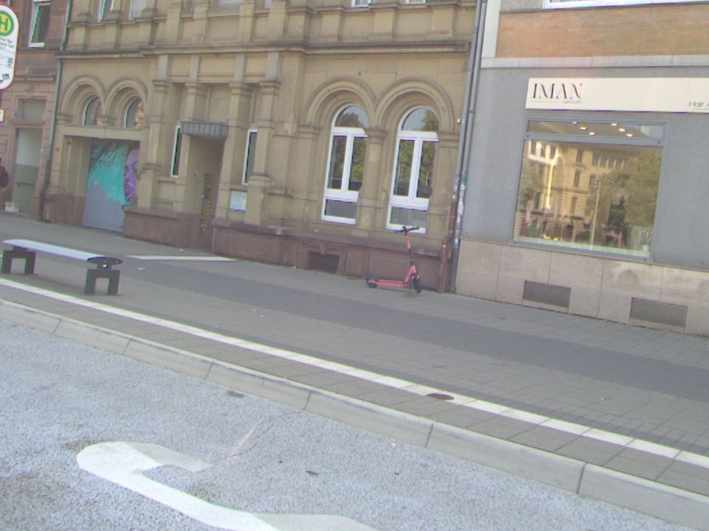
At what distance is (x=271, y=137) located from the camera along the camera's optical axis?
54.1 ft

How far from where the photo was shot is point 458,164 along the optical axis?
46.1 feet

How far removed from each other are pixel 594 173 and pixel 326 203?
279 inches

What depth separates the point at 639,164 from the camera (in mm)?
17608

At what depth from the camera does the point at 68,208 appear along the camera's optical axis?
21.9m

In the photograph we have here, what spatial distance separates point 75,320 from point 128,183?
588 inches

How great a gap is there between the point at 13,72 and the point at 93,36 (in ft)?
37.0

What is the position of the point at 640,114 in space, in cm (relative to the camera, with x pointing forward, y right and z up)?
(1215, 499, 254)

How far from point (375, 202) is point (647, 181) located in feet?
23.6

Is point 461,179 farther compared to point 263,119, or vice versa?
point 263,119

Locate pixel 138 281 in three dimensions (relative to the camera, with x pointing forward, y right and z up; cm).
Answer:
(1129, -329, -23)

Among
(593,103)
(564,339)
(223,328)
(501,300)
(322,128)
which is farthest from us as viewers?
(322,128)

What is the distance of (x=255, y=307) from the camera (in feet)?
32.6

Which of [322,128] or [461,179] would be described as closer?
[461,179]

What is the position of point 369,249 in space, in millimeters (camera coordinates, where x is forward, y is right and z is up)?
(15248, 324, 326)

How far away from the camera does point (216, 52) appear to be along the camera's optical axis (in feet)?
57.4

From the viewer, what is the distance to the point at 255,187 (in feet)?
54.2

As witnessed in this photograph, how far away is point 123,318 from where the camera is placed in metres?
7.32

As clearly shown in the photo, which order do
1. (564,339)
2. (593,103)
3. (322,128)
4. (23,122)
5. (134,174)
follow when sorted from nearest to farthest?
1. (564,339)
2. (593,103)
3. (322,128)
4. (134,174)
5. (23,122)

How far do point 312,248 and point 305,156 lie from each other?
6.64 ft

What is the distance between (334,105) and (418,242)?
379cm

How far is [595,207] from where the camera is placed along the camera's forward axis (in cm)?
1825

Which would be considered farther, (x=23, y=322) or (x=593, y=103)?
(x=593, y=103)
